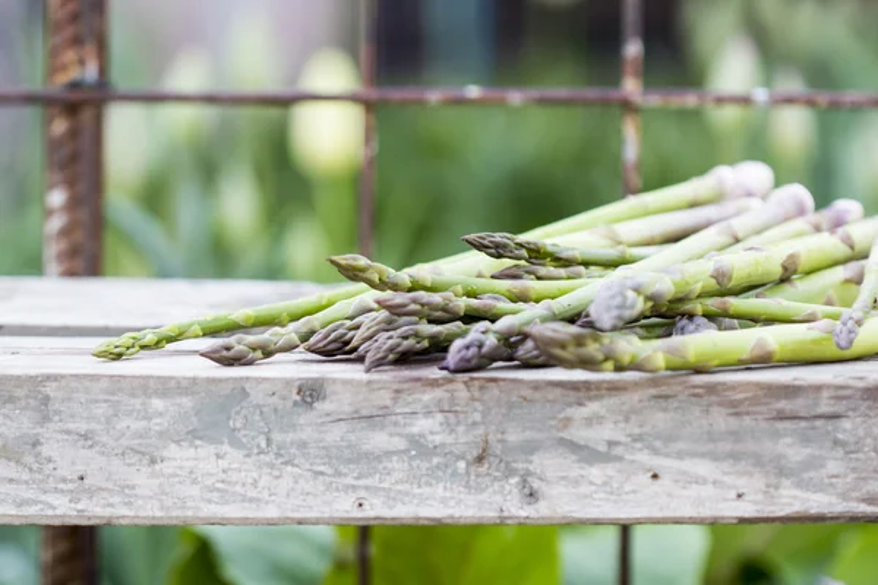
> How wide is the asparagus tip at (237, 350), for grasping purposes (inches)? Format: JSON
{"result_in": 0.3}
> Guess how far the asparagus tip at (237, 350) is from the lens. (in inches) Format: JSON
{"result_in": 18.8}
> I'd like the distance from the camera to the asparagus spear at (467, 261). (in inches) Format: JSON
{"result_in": 20.3}
